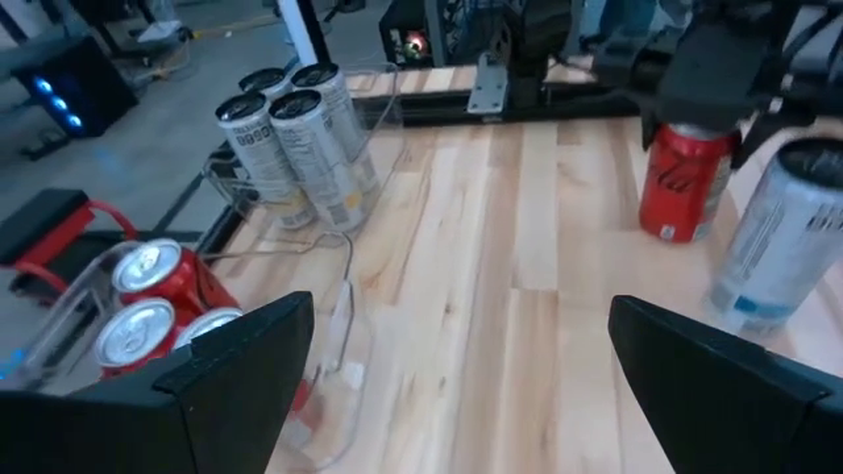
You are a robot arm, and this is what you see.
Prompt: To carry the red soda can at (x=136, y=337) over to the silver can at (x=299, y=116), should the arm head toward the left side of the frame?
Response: no

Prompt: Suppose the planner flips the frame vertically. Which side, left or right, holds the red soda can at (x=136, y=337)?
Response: left

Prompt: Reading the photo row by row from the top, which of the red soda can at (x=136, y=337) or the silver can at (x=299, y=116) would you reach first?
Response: the silver can

